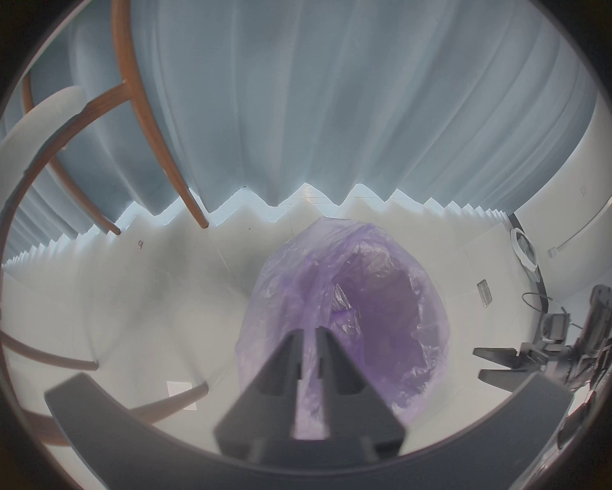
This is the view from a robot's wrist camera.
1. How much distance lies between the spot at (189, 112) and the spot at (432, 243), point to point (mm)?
That's roughly 828 millimeters.
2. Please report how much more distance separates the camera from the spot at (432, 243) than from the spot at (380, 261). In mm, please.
Roughly 383 millimeters farther from the camera.
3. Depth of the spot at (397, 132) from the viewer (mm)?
Somewhere near 379 millimeters.
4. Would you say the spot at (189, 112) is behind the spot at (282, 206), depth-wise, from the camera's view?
no
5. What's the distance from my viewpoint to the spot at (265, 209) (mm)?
It's about 506 millimeters away.
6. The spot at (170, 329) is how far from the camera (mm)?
Close to 307 millimeters.
